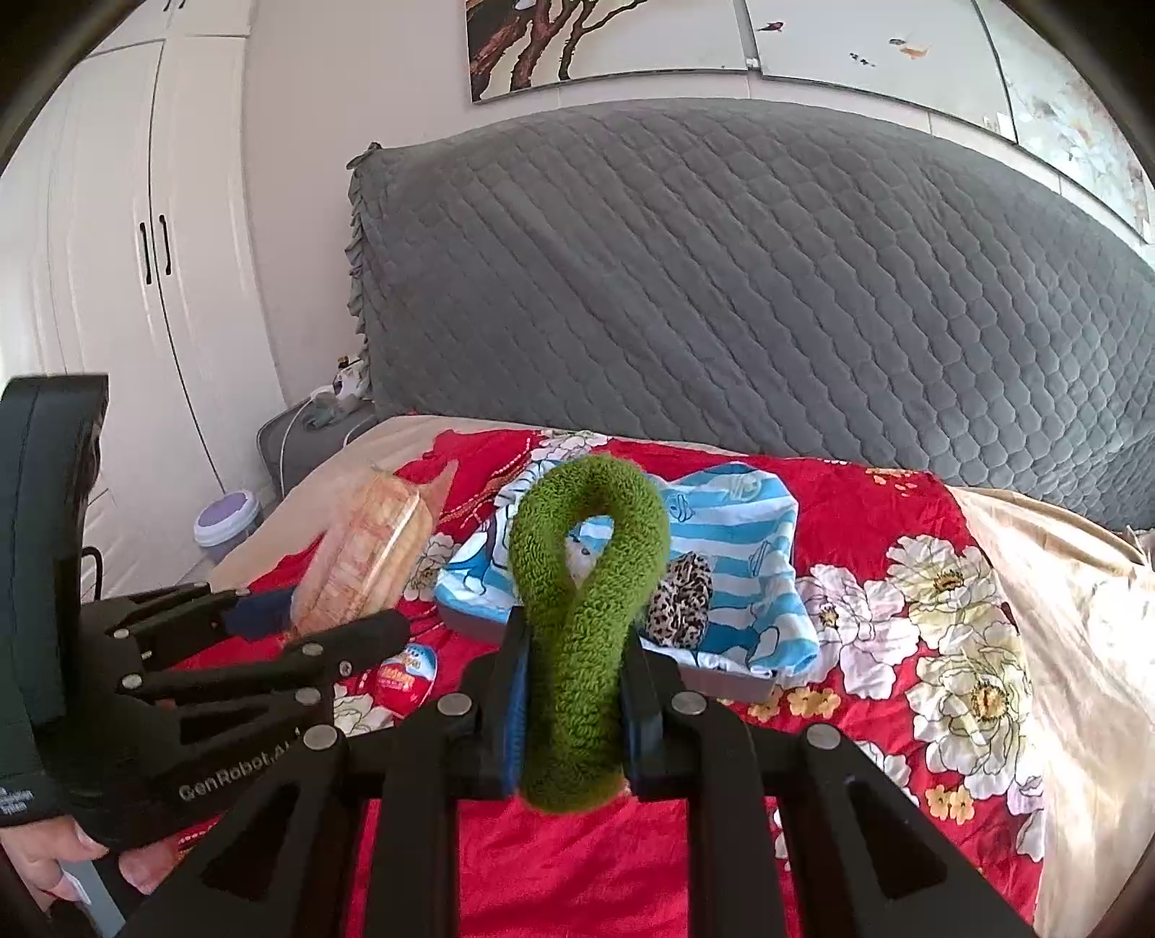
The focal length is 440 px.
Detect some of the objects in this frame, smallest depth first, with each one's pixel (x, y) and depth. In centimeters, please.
1. leopard print scrunchie: [676, 616]; 32.5 cm
2. blue striped cloth: [742, 518]; 43.7 cm
3. white plastic container: [224, 524]; 91.1 cm

